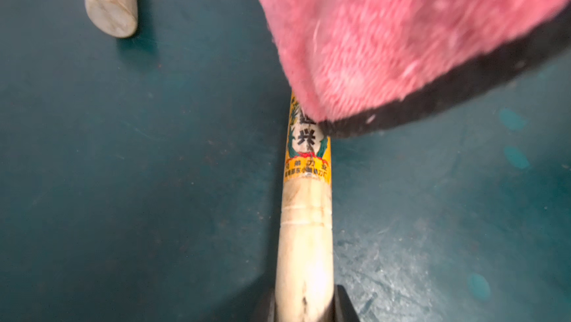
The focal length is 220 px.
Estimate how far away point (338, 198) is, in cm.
11.5
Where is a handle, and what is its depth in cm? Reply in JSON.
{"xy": [304, 286], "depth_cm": 7.4}
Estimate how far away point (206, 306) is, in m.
0.092
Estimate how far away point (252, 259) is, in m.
0.100
